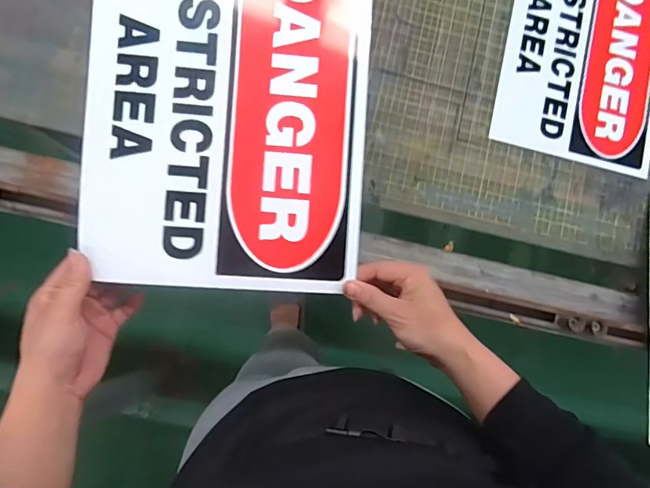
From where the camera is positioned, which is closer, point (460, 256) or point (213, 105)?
point (213, 105)

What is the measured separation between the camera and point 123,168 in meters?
0.44

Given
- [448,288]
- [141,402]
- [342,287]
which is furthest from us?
[141,402]

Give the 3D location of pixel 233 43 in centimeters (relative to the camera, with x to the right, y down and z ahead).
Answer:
(-8.3, -18.7, 44.3)

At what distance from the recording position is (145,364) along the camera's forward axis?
1301mm

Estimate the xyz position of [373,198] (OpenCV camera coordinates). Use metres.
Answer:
(0.070, -0.063, 0.626)

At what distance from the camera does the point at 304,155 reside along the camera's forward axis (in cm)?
43.4

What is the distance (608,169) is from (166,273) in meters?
0.61

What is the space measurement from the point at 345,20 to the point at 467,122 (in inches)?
10.92

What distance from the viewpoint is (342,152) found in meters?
0.43

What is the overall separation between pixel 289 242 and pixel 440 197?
0.929ft

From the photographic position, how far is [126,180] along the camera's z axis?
17.30 inches

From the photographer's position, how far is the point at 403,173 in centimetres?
62.9

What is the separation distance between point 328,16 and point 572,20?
17.74 inches

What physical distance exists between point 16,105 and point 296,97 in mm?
410

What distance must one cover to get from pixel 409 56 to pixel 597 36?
0.977 ft

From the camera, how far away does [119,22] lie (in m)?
0.45

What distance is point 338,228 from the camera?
429 mm

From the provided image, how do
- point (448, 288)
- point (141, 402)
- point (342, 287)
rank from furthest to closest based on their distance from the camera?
point (141, 402) → point (448, 288) → point (342, 287)

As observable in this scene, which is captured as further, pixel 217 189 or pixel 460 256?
pixel 460 256

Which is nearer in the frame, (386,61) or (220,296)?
(386,61)

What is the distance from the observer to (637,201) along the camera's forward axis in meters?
0.62

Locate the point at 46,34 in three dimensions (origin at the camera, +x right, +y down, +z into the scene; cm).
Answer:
(-36.0, -27.6, 65.7)
